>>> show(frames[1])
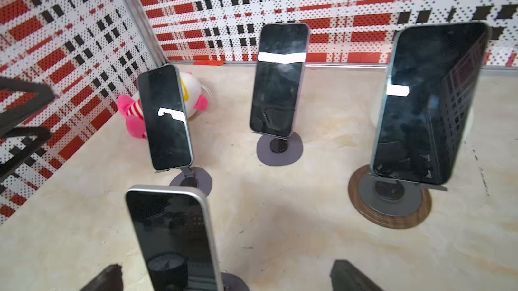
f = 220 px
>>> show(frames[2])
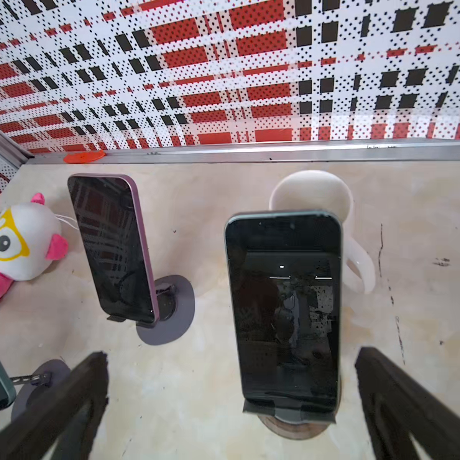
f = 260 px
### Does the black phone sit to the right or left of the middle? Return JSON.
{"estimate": "left"}

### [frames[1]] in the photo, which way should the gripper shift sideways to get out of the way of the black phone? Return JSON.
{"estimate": "right"}

